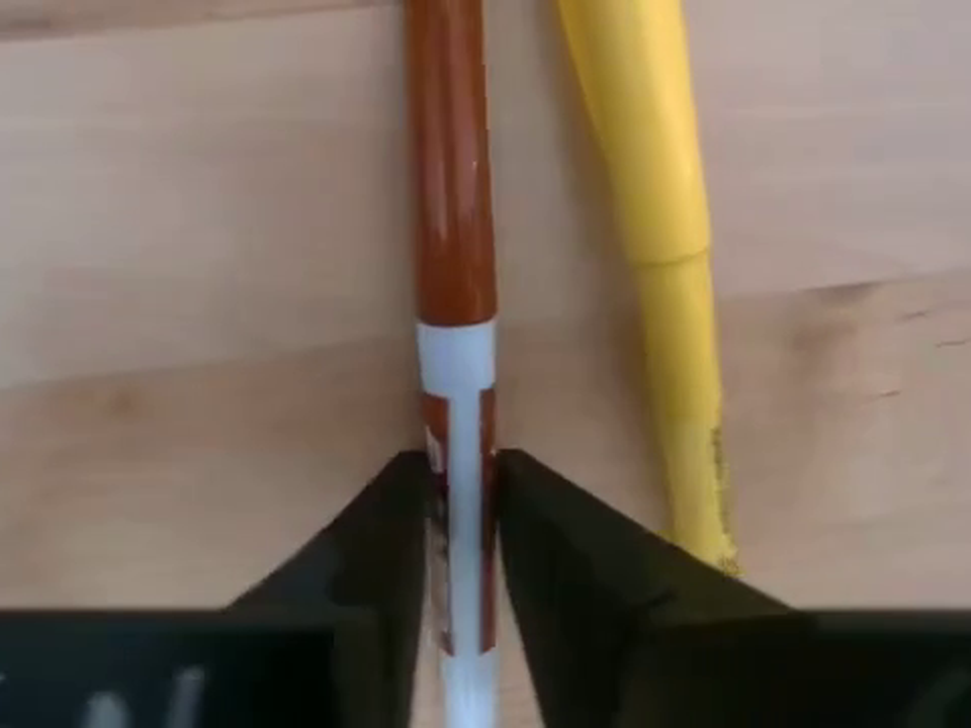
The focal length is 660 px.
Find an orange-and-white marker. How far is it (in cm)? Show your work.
Position in the image: (454, 401)
Edges: (420, 364), (495, 362)
Span in pixels = √((495 - 420)² + (364 - 362)²) = 75 px
True span ≈ 1.1 cm
Depth = focal length × true span / span in pixels = 660 × 1.1 / 75 = 9.7 cm
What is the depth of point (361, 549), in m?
0.070
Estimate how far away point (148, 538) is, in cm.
11.2
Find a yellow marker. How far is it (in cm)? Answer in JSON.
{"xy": [626, 33], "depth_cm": 7.9}
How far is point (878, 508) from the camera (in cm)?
11.9
